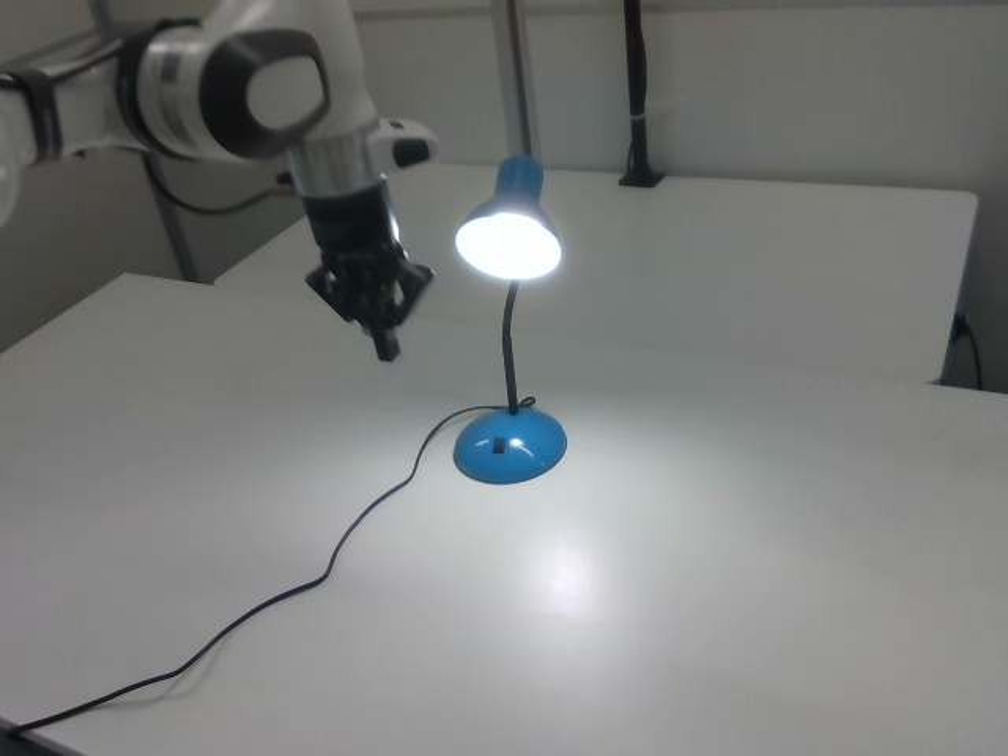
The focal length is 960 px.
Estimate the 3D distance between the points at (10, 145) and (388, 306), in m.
0.39
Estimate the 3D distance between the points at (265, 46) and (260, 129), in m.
0.06
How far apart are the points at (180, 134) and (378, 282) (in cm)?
22.4
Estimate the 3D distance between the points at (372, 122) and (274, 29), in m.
0.12
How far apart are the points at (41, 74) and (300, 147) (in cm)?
19.2
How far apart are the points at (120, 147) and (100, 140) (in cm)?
2.2
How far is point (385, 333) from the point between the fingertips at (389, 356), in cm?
3.2
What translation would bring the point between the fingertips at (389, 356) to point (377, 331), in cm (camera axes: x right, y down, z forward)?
-0.9, -2.3, -2.7
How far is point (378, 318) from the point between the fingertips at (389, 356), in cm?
5.2
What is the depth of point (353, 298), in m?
0.88
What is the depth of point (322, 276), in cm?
89.9
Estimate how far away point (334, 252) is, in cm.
83.3
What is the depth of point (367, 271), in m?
0.85
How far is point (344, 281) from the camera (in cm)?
87.1
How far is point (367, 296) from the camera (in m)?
0.87
